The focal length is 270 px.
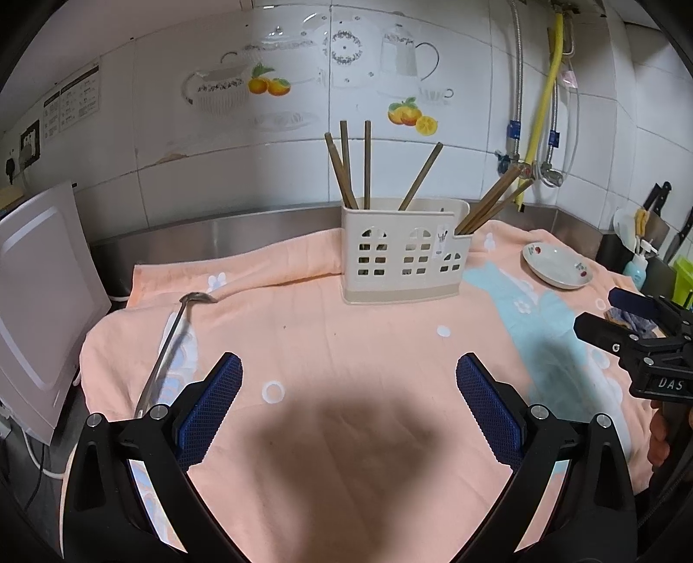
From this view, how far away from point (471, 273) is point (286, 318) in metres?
0.348

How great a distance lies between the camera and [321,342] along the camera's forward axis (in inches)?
12.61

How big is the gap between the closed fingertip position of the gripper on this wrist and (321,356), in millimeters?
182

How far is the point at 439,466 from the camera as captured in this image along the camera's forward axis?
18.5cm

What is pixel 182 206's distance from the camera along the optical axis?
37.1 cm

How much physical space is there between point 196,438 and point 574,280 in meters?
0.651

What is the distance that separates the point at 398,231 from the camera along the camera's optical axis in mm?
332

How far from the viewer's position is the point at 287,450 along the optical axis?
0.201m

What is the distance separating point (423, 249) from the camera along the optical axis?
351mm

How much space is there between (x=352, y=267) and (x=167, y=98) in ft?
1.312

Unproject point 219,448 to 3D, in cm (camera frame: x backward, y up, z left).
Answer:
(-19.1, -15.8, 12.0)

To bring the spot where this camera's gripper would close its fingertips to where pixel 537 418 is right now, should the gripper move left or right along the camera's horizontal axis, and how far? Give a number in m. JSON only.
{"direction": "right", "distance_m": 0.059}

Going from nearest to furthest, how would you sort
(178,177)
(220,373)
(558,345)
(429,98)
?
1. (220,373)
2. (558,345)
3. (178,177)
4. (429,98)

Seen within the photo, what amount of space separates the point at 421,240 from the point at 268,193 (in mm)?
251

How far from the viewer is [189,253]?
15.29 inches

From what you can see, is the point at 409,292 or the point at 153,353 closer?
the point at 153,353

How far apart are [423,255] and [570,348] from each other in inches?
10.96

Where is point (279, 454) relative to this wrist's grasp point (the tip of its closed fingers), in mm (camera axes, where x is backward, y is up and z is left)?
(-66, -122, 62)

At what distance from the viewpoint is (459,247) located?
36.3cm

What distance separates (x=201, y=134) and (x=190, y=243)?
0.178m

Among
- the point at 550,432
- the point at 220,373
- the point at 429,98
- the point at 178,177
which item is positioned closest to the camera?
the point at 550,432

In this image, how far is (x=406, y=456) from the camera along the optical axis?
0.197 m

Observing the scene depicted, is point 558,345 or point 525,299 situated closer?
point 558,345

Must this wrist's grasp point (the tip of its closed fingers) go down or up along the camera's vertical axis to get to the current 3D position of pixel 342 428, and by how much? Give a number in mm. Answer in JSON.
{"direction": "down", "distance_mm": 106}

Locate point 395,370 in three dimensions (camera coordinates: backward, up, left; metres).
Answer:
(-0.286, -0.102, -0.053)

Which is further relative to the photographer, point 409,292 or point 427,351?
point 409,292

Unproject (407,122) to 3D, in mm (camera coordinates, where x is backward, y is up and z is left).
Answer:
(-395, 271, -102)
